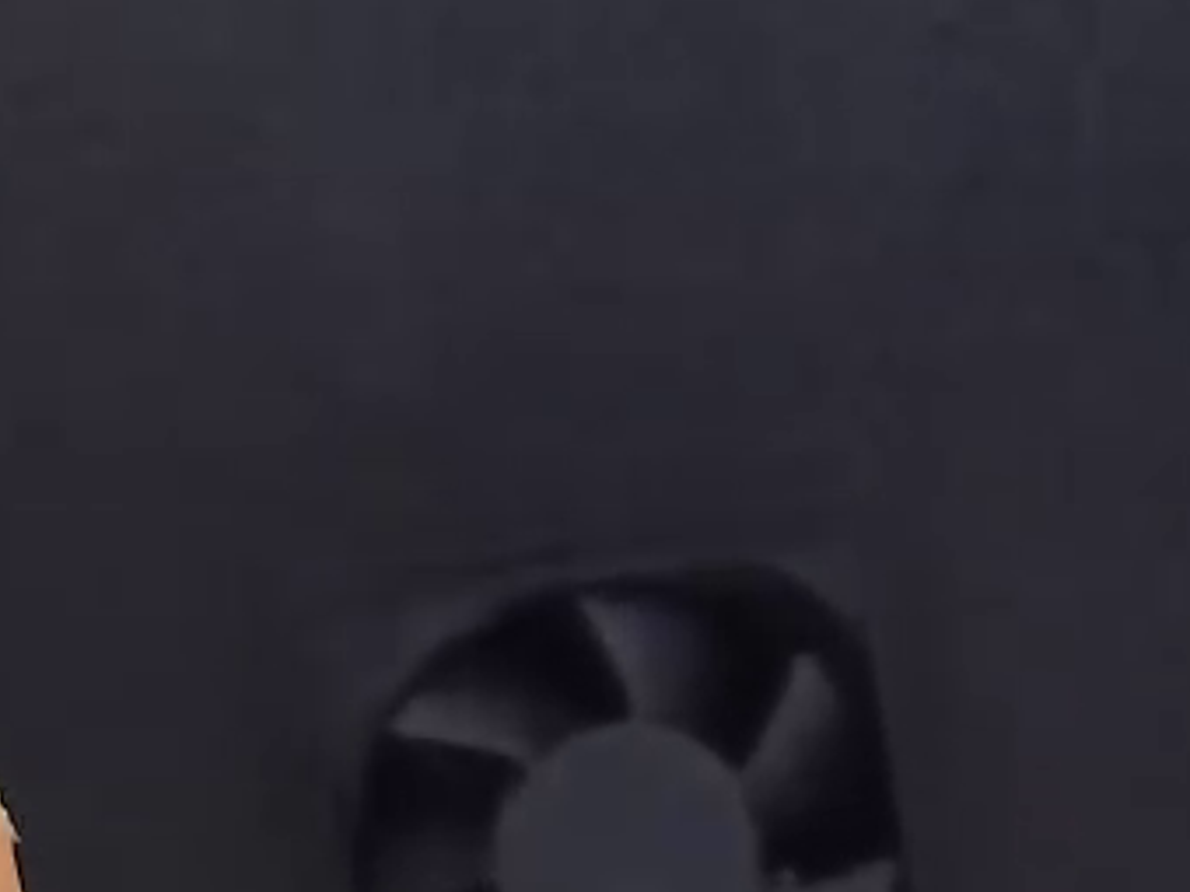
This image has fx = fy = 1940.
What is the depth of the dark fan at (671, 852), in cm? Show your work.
True span ≈ 8.9 cm
Endpoints: (361, 891), (895, 824)
Apparent span = √((895 − 361)² + (891 − 824)²) = 538 px
Distance from the camera = focal length × true span ÷ apparent span = 1940 × 8.9 ÷ 538 = 32.1 cm
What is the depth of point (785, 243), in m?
0.354
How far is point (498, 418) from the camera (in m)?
0.353
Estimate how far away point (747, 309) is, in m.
0.352
